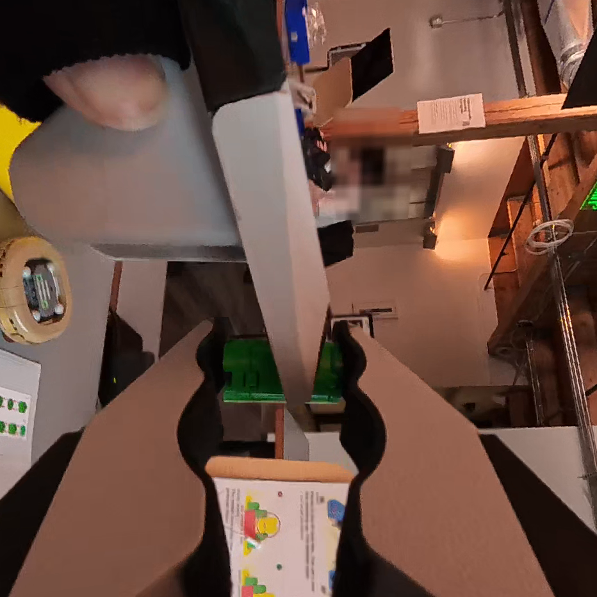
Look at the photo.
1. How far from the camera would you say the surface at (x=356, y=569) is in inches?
around 2.6 inches
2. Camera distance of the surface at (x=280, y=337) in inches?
around 4.4 inches
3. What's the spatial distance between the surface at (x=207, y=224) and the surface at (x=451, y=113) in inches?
around 156.4 inches
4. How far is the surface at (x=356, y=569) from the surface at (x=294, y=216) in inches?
around 2.6 inches
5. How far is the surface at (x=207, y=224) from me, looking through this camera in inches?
around 4.3 inches
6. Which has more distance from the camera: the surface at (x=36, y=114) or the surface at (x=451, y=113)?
the surface at (x=451, y=113)
